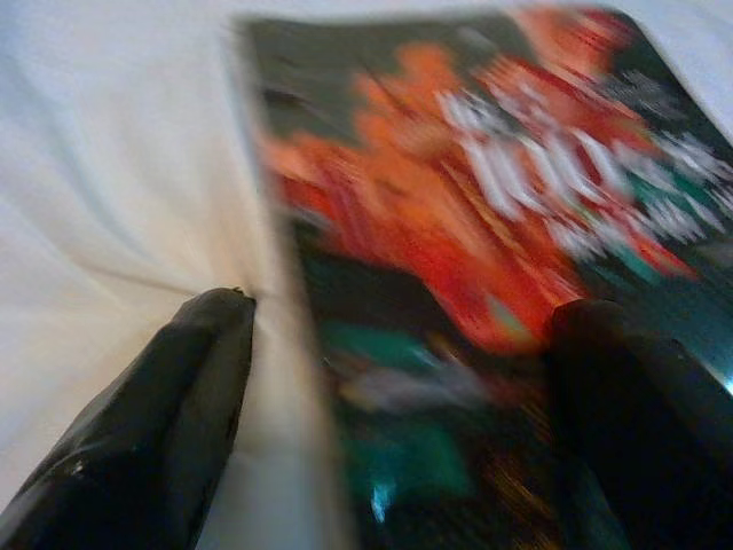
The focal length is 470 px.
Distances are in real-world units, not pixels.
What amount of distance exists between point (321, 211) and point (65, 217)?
0.184 feet

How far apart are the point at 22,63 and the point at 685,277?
17.5cm

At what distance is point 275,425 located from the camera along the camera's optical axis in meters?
0.09

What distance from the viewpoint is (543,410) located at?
8.9 cm

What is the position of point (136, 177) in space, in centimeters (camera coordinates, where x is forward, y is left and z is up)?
(11.1, 5.5, 2.4)

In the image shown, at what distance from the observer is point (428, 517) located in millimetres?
78

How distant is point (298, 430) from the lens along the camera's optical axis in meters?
0.09

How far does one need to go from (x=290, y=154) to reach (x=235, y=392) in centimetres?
5.8

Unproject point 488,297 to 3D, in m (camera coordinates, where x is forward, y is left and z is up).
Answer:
(0.099, -0.025, -0.004)

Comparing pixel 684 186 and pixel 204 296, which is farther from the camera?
pixel 684 186

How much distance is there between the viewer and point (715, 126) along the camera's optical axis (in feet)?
0.44

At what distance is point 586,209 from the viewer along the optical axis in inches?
4.47

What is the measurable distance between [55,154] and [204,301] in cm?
5.9

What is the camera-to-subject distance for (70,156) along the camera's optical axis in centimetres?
11.1

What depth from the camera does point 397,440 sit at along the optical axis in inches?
3.31

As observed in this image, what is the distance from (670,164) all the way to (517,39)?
5.7 cm

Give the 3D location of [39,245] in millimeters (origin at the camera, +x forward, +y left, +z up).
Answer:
(98, 70, 6)

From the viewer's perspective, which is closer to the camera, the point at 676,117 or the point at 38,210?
the point at 38,210

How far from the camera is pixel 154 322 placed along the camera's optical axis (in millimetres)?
95

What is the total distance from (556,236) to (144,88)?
0.11 meters
